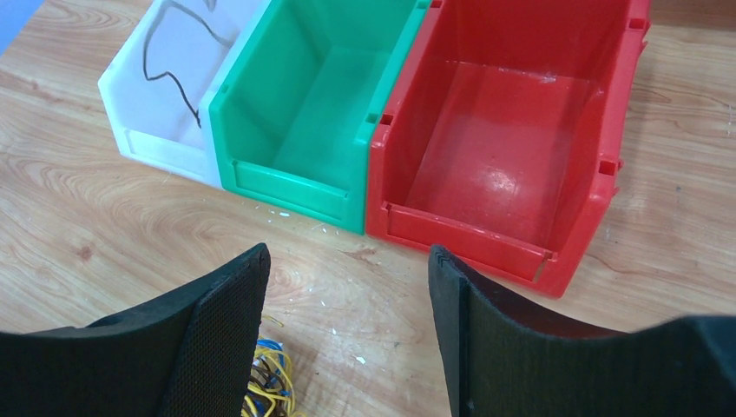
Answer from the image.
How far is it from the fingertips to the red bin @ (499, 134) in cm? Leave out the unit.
18.1
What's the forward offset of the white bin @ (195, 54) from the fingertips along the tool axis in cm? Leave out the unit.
26.2
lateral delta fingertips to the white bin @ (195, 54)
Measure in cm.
left by 15.8
